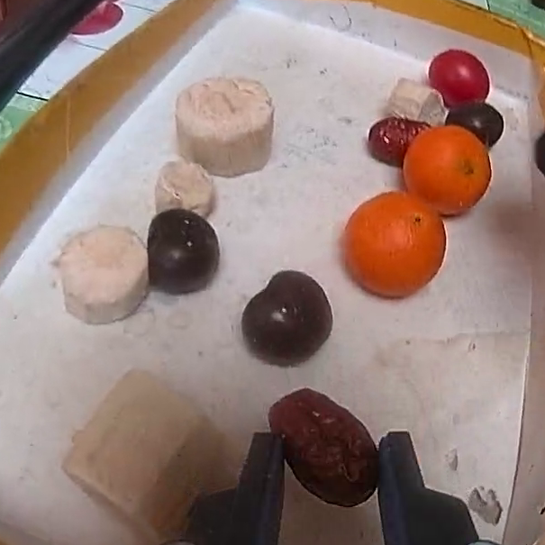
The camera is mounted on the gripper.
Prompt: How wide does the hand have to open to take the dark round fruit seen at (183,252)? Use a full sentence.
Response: The real-world width of the dark round fruit seen at (183,252) is close to 2.3 centimeters.

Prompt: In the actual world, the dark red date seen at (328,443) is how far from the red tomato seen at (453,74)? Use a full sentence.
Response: The direct distance between the dark red date seen at (328,443) and the red tomato seen at (453,74) works out to 20.4 centimeters.

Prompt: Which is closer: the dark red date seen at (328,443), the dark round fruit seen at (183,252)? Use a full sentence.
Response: Looking at the dark red date seen at (328,443) and the dark round fruit seen at (183,252), what sits nearer the lens is the dark red date.

